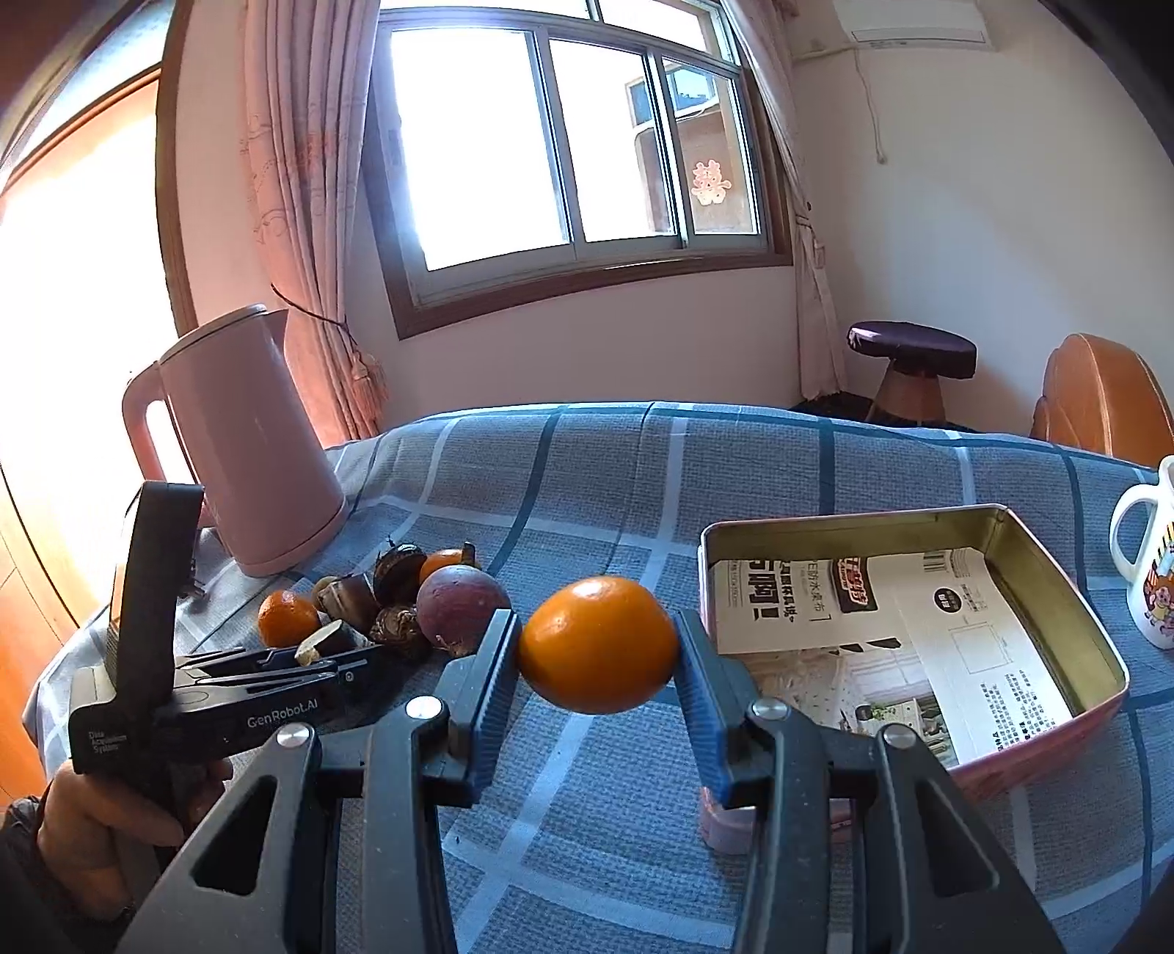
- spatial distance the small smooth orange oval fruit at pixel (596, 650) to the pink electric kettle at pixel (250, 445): 360 mm
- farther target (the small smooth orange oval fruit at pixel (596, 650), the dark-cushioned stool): The dark-cushioned stool
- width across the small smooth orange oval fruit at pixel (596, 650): 37 mm
